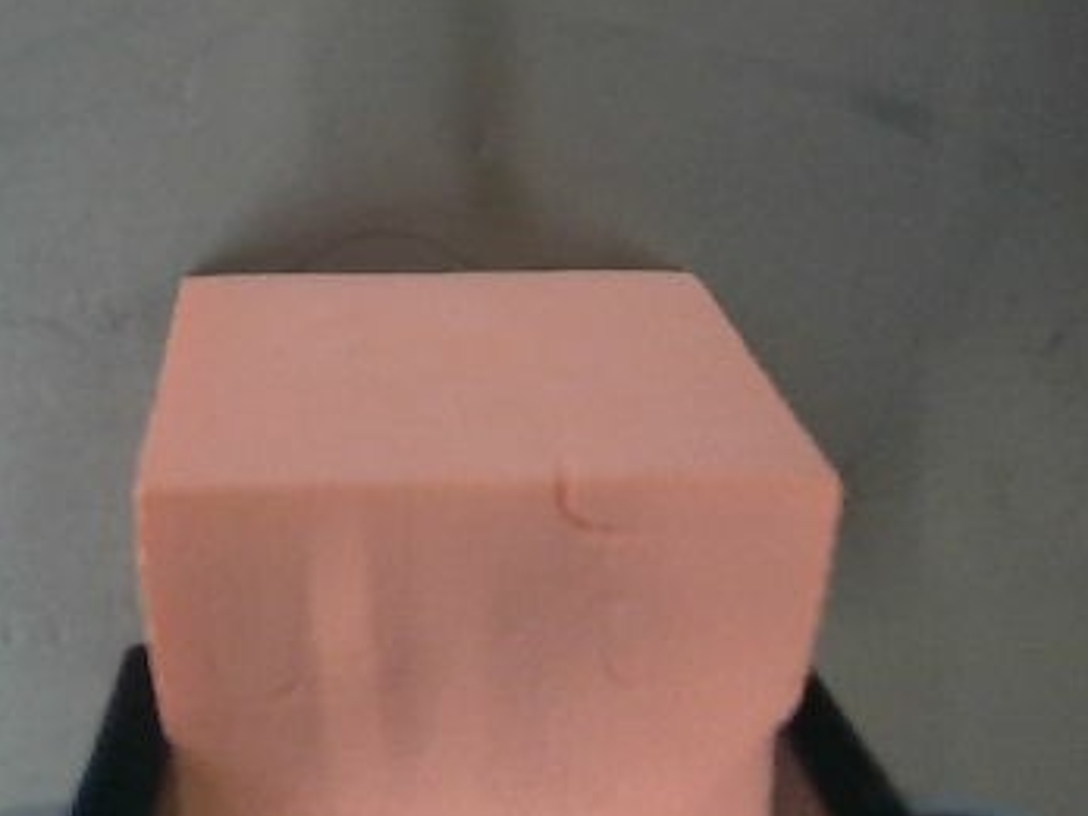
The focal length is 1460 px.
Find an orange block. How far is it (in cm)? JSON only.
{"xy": [484, 531], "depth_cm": 12.5}
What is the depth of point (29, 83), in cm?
16.9
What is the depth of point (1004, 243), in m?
0.176
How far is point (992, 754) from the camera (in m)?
0.194
